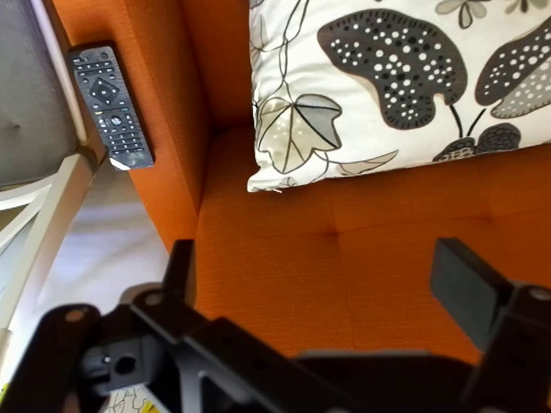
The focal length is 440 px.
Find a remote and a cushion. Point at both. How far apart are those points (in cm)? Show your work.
Remote: pixel (93, 59), depth ≈ 47.1 cm
Cushion: pixel (421, 71), depth ≈ 46.0 cm
Offset in the image plane ≈ 34.6 cm
Depth offset = 47.1 − 46.0 = 1.1 cm
Total distance = √(offset in the image plane² + depth offset²) = √(34.6² + 1.1²) = 34.6 cm
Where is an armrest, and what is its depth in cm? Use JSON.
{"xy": [124, 11], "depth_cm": 47.0}
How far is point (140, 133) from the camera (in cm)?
52.8
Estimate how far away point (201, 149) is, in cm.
68.3
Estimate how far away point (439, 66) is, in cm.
45.5
